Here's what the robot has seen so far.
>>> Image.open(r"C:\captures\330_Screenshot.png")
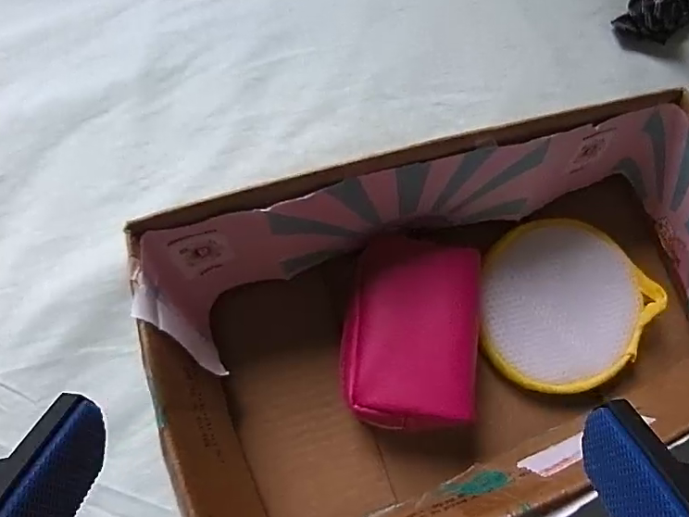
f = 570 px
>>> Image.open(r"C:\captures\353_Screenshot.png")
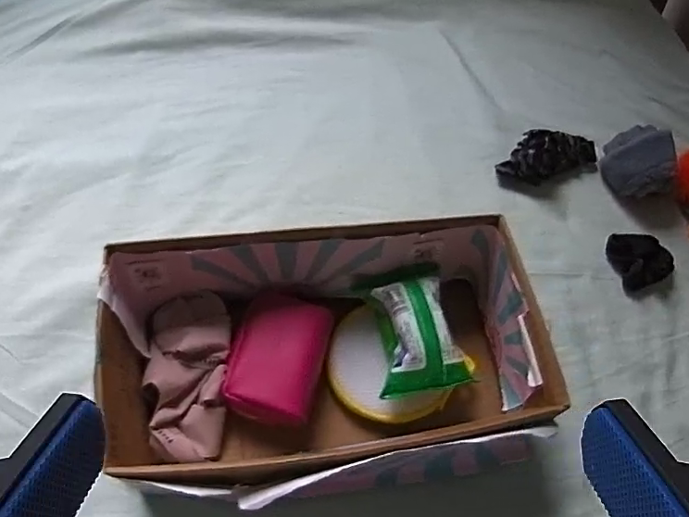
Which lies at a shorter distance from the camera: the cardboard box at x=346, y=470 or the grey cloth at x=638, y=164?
the cardboard box
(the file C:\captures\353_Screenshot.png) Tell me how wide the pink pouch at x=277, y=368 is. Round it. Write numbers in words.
seven centimetres
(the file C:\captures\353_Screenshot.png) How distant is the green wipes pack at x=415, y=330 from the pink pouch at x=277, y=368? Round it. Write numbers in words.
eleven centimetres
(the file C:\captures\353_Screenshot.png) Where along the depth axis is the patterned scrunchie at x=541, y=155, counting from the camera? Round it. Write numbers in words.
fifty-five centimetres
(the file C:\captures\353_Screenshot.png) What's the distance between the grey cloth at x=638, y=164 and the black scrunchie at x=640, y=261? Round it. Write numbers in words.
ten centimetres
